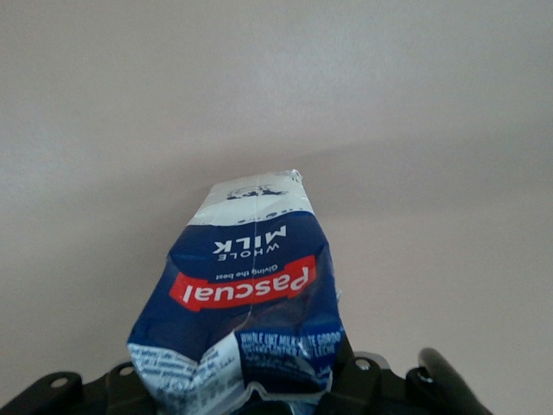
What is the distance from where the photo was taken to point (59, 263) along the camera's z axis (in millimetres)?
382

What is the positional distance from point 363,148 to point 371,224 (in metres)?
0.09

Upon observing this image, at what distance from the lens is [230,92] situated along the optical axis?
0.34 m

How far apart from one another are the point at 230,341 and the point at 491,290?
417 mm

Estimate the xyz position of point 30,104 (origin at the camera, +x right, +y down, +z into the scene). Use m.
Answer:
(-0.251, -0.106, 0.335)

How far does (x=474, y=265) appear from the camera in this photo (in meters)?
0.40

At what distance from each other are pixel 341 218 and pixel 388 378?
0.27 meters

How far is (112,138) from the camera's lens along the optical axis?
34.6 centimetres

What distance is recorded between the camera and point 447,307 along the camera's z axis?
412 mm

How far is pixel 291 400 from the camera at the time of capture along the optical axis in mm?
107

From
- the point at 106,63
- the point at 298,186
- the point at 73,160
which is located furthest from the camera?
the point at 73,160

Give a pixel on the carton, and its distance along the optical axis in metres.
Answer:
(246,298), 0.122 metres

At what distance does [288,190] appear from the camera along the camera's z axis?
219 millimetres

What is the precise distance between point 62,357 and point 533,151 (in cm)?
60.6

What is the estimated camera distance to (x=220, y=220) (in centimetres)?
18.8

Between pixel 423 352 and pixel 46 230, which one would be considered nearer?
pixel 46 230

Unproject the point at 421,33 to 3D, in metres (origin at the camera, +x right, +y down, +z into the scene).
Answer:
(0.141, -0.173, 0.327)

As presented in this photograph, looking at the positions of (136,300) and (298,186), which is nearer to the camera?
(298,186)
